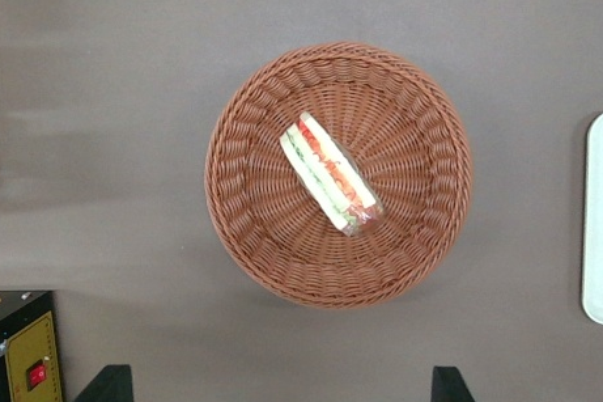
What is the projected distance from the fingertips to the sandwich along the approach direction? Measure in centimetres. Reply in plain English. The along-axis distance from the fingertips to the sandwich works out to 36.3 centimeters.
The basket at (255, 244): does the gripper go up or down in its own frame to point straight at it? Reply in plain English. In the tool frame, the vertical direction toward the basket at (255, 244) is down.
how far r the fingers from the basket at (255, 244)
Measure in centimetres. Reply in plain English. Distance from the fingertips to the basket: 43.9 centimeters.
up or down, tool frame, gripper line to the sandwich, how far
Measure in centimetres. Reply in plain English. Aligning the fingers with the sandwich, as seen in the wrist camera, takes a vertical move of 3.0 centimeters up.
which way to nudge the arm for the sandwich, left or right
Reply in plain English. The lateral correction needed for the sandwich is to the right.
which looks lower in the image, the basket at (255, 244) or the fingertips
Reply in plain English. In the image, the fingertips appear lower than the basket at (255, 244).
